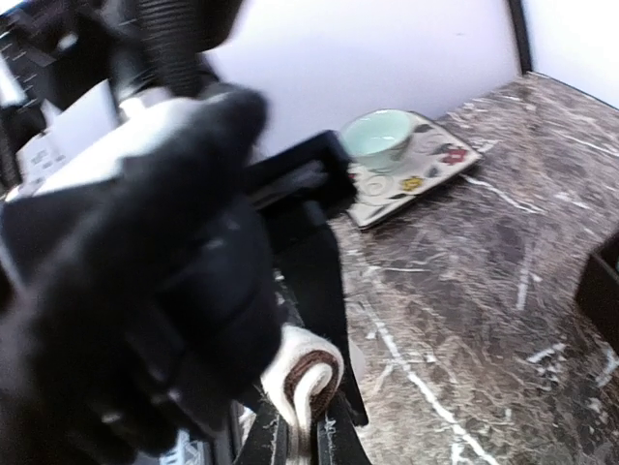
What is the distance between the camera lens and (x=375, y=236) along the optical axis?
1.405 ft

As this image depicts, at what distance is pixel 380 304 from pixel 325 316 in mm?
271

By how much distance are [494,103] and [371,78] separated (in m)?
0.229

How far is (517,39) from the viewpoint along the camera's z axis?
0.497 metres

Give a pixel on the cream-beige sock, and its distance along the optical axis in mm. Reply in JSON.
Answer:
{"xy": [305, 372], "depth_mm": 82}

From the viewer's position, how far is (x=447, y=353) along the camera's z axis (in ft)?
0.931

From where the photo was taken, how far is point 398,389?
11.14 inches

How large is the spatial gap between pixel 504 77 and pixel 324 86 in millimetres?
398

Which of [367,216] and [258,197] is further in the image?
[367,216]

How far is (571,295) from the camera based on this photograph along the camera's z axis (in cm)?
24.9

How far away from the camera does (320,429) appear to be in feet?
0.232

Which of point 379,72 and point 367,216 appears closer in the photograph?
point 367,216

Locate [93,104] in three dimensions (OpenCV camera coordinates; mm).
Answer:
(-333, -207, 435)

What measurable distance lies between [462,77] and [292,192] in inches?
24.20

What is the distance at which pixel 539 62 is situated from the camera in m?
0.504

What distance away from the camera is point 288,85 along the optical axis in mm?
509

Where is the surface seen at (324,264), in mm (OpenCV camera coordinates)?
(7, 10, 102)

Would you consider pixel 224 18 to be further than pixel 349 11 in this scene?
No
